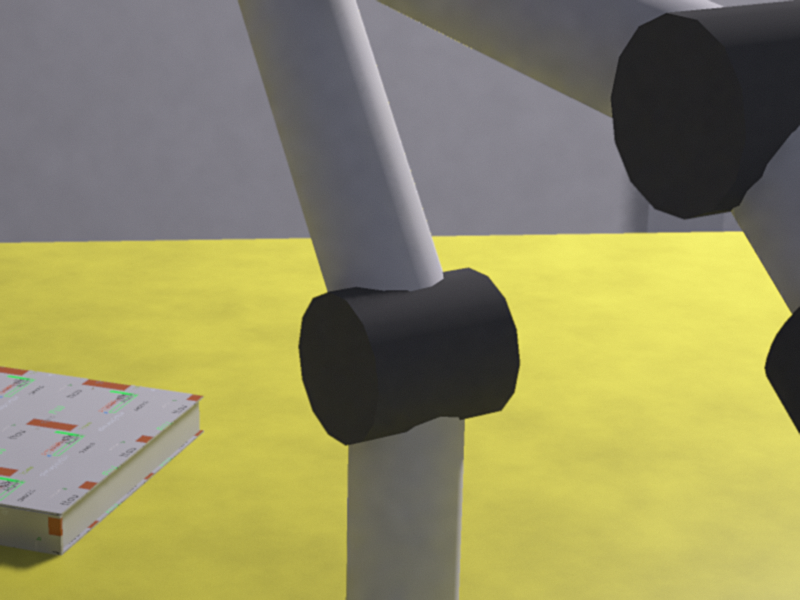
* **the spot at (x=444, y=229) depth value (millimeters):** 3426
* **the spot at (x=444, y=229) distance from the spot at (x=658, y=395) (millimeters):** 2316
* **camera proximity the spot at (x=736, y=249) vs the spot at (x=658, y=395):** spot at (x=658, y=395)
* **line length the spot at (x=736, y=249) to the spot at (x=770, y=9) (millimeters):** 868
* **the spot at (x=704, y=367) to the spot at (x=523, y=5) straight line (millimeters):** 590
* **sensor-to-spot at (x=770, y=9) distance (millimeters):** 546
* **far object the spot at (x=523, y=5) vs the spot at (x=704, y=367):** spot at (x=704, y=367)
